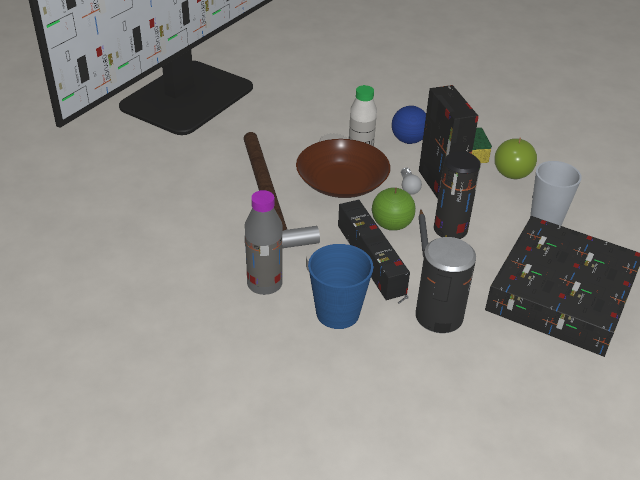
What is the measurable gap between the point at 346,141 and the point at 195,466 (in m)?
0.648

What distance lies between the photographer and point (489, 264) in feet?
3.941

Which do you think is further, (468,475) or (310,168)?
(310,168)

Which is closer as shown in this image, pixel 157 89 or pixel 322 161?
pixel 322 161

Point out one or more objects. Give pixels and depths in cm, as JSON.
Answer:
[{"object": "box", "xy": [564, 284], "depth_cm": 110.3}, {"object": "bottle", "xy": [363, 115], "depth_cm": 134.4}]

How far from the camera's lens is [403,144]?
143.4 cm

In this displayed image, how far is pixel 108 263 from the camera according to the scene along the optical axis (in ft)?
3.872

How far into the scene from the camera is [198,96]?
1.518 meters

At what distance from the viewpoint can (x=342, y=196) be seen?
127.4 cm

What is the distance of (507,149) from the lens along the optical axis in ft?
4.359

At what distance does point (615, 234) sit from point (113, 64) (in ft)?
2.778

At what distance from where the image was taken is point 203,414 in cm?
98.3

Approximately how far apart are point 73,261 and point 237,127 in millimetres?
421

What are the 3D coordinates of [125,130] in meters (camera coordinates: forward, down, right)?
(1.443, -0.195, -0.347)

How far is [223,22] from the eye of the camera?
1.530 m

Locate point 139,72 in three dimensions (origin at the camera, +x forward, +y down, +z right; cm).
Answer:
(138.2, -28.6, -30.8)

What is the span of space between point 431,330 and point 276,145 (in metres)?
0.494

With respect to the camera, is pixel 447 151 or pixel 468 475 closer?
pixel 468 475
